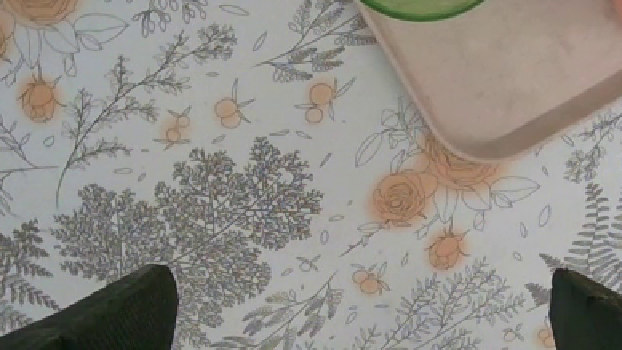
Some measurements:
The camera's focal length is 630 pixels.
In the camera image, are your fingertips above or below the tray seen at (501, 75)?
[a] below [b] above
[a] below
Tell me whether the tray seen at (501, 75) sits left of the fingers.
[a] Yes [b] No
[b] No
